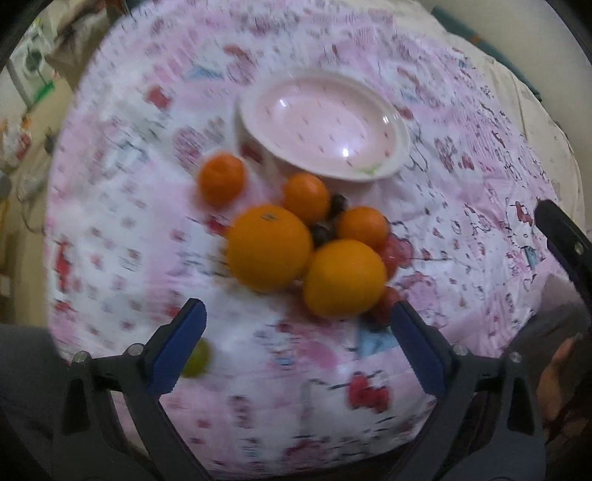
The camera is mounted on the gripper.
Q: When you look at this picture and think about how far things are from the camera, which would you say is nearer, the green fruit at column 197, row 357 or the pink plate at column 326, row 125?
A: the green fruit
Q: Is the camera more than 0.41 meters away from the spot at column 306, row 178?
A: no
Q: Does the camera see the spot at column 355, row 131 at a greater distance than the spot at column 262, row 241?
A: yes
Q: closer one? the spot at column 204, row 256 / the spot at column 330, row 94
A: the spot at column 204, row 256
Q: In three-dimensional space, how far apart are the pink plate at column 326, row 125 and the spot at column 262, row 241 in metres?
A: 0.185 meters
